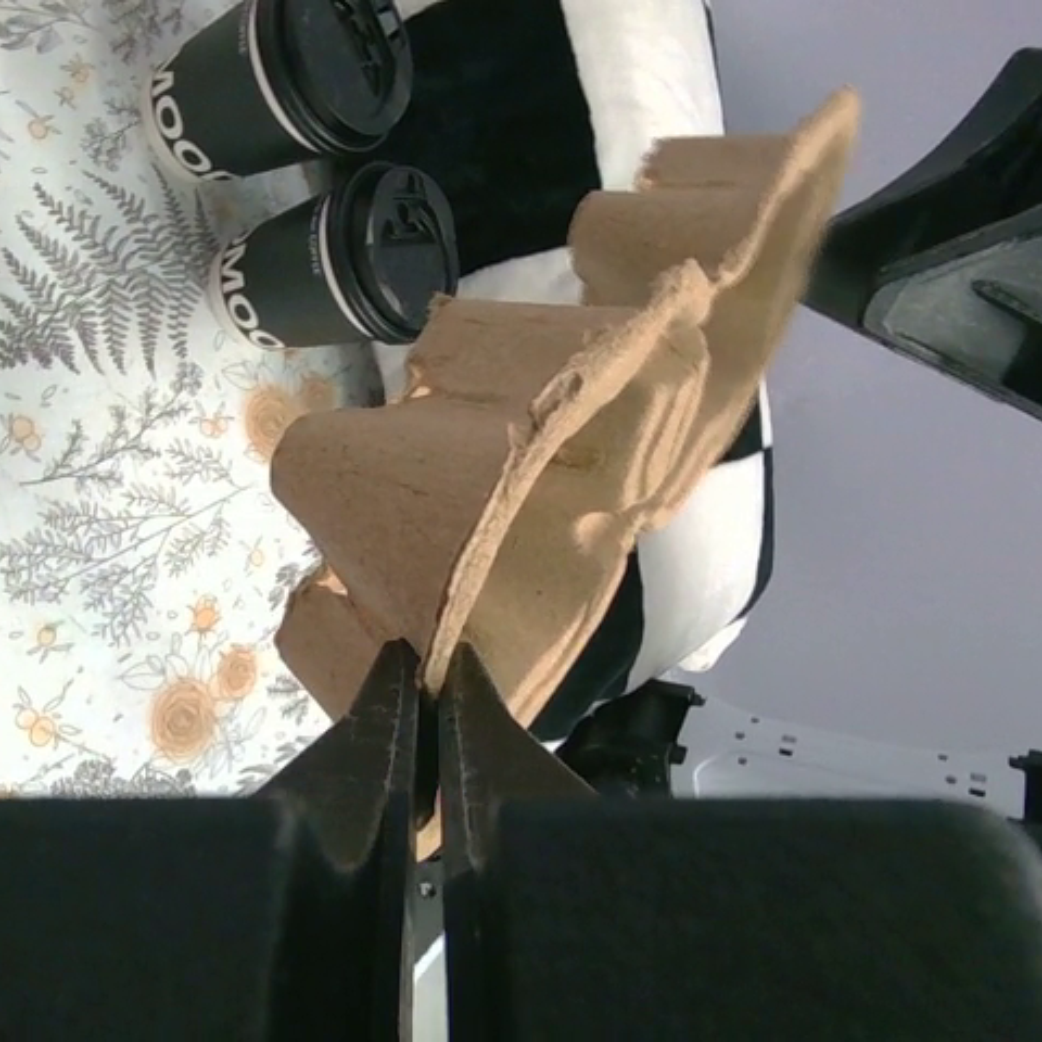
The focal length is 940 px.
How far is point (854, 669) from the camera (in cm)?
87.5
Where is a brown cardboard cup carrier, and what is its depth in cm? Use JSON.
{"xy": [474, 493], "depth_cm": 13.2}
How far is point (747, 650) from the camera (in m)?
0.93
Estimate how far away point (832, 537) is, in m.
0.84
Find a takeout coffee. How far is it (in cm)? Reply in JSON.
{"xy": [333, 276], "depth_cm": 43.6}
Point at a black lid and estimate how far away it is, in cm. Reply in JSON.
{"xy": [333, 53], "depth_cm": 41.8}
